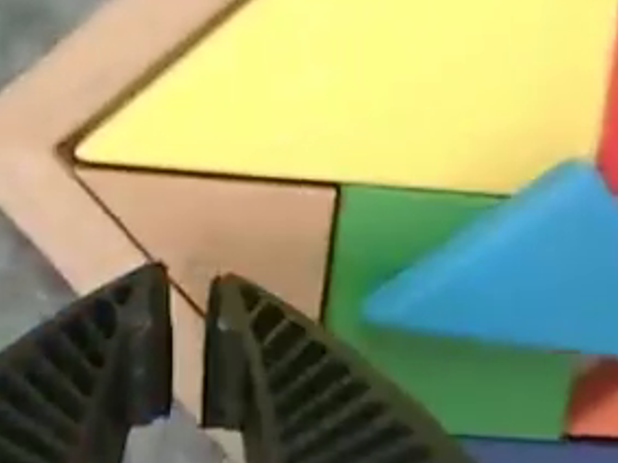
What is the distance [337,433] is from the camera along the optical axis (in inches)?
3.97

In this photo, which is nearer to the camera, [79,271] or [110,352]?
[110,352]

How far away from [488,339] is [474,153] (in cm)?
2.7

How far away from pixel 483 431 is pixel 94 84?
80mm

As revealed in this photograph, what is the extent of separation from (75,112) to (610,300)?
8.1cm

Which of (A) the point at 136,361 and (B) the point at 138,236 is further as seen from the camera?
(B) the point at 138,236

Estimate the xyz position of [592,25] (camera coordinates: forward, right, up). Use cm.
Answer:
(14.3, 4.0, 3.0)

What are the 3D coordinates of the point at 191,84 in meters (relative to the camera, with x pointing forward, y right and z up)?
(0.137, -0.017, 0.021)

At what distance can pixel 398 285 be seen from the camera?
0.147 meters

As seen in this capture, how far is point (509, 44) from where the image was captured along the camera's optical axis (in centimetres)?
14.2

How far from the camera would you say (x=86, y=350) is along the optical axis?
114 mm

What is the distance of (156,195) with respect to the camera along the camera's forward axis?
14.1 cm

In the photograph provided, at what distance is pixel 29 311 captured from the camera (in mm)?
150

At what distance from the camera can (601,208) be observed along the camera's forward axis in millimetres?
144

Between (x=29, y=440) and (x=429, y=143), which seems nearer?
(x=29, y=440)

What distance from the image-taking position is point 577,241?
14.5 cm

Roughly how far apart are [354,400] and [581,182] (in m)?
0.056

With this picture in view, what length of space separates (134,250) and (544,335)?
0.061 metres

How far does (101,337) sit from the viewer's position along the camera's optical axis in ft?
0.374

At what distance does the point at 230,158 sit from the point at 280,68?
15 mm

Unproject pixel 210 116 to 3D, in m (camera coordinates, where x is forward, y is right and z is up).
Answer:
(0.139, -0.014, 0.016)
